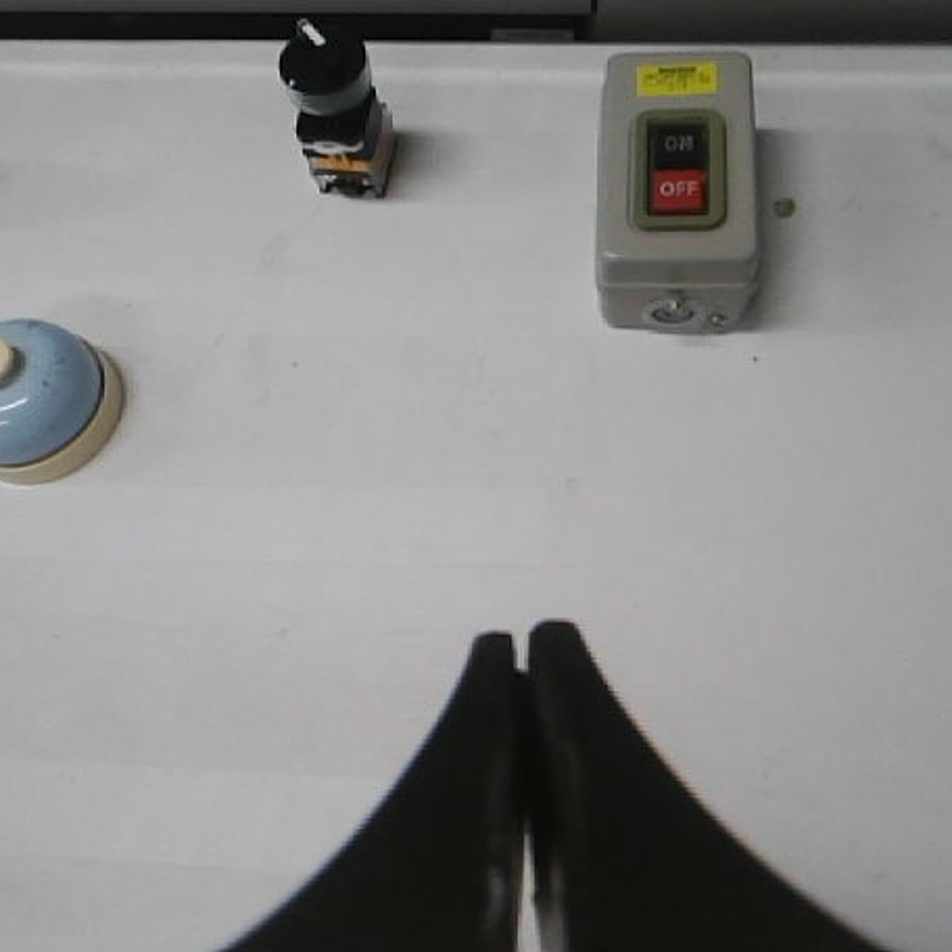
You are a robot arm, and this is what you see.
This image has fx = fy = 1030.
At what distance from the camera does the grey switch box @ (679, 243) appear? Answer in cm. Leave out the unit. 36.5
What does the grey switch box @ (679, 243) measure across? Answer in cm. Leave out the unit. 5.6
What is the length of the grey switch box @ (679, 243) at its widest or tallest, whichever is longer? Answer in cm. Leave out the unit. 10.7
